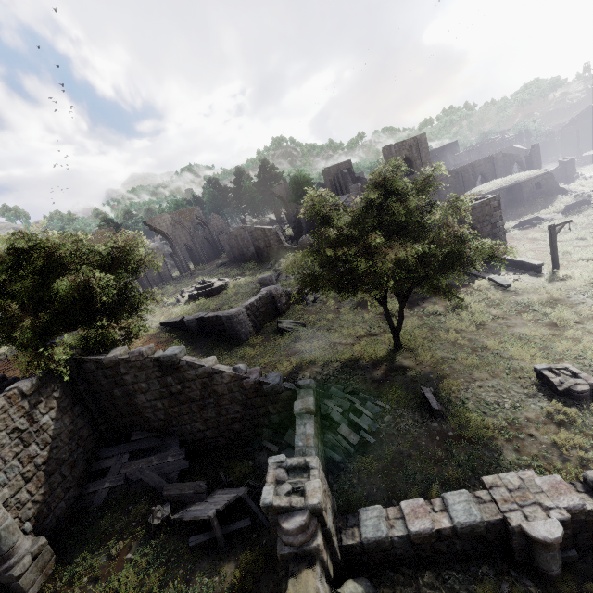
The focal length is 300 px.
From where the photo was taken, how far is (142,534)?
9680 mm

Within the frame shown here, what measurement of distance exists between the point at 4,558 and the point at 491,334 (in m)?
21.2

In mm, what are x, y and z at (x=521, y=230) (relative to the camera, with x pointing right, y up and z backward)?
(23540, 6941, -31062)

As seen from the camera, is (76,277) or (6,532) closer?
(6,532)

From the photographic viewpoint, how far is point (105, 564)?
8.96m

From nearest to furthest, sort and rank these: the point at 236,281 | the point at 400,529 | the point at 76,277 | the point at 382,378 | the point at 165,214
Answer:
the point at 400,529
the point at 76,277
the point at 382,378
the point at 236,281
the point at 165,214

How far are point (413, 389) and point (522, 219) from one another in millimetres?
30797

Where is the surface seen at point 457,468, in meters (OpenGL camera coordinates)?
(5.30, -5.67, -9.78)

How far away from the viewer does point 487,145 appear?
62.5 m

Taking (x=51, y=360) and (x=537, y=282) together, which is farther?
(x=537, y=282)

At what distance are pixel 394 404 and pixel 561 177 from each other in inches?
2023

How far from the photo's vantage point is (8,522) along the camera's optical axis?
28.1 feet

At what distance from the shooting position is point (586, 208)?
30.2 metres

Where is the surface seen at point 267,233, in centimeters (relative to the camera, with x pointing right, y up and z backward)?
(-419, 898, -4259)

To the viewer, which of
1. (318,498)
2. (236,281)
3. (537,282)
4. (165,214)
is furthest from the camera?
(165,214)

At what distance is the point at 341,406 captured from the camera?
504 inches

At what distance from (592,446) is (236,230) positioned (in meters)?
43.0

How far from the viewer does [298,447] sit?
9.45 metres

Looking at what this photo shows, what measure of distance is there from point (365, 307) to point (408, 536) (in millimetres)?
16775

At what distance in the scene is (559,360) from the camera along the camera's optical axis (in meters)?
13.2

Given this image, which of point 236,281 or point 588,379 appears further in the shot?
point 236,281

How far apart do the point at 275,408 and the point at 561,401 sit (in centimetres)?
1086

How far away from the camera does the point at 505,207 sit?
119 ft
